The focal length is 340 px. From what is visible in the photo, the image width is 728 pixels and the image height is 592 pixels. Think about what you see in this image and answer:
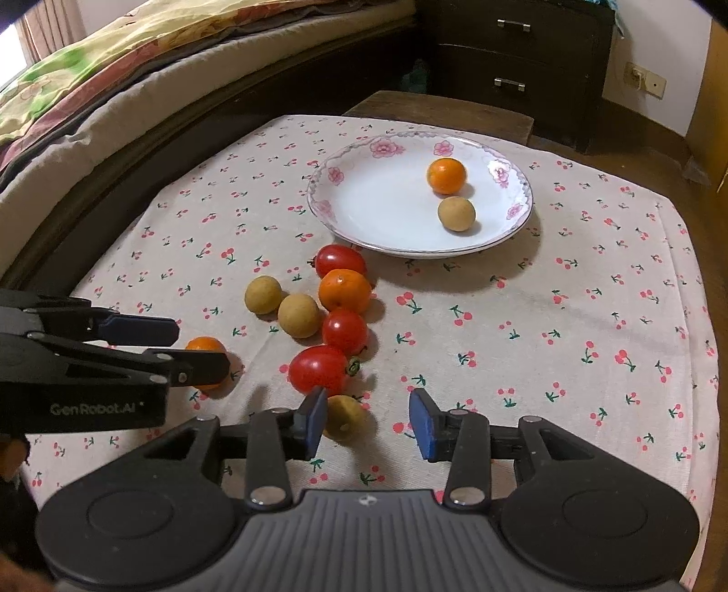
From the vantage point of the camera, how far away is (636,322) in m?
0.195

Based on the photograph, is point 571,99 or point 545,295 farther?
point 571,99

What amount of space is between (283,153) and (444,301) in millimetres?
288

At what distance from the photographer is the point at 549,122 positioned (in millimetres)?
795

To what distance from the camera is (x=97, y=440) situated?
0.603ft

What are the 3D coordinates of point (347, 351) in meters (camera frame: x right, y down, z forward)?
(-0.012, 0.021, 0.200)

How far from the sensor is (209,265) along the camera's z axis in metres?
0.270

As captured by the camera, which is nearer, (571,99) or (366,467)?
(366,467)

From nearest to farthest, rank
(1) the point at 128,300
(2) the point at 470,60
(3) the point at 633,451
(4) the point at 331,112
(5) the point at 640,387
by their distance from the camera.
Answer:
(3) the point at 633,451
(5) the point at 640,387
(1) the point at 128,300
(4) the point at 331,112
(2) the point at 470,60

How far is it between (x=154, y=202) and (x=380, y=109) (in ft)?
1.159

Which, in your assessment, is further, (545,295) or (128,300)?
(128,300)

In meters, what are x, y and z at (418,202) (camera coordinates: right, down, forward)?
(0.045, -0.100, 0.282)

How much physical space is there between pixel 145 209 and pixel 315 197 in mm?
243

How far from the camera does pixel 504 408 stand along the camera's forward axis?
18.1cm

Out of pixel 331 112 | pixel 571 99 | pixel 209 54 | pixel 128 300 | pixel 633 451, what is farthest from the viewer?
pixel 571 99

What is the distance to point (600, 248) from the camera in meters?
0.239

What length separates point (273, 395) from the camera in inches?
7.91

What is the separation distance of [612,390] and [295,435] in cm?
19.7

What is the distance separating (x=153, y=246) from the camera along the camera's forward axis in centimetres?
29.4

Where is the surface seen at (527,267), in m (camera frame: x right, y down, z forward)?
(0.123, -0.038, 0.237)

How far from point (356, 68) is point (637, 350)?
0.734m

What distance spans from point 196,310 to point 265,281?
0.069 metres

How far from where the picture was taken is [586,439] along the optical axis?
161 millimetres
